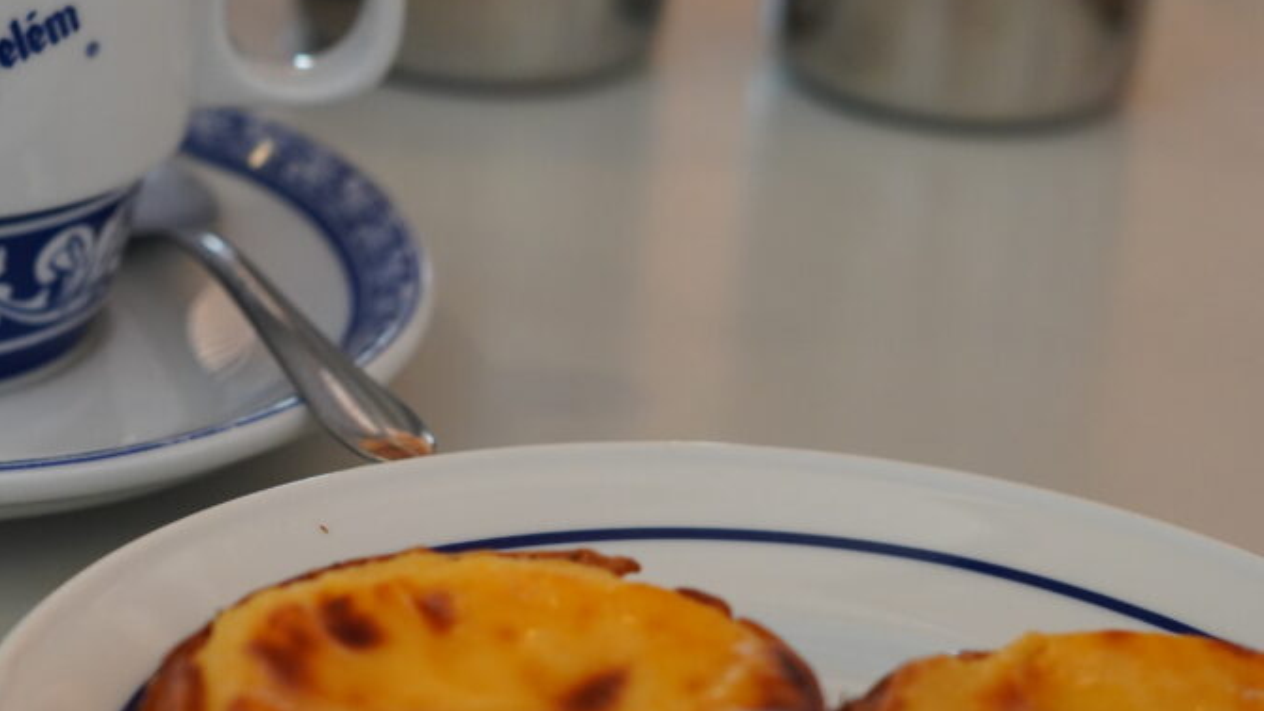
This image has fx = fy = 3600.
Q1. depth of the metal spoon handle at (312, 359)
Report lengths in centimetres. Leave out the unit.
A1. 47

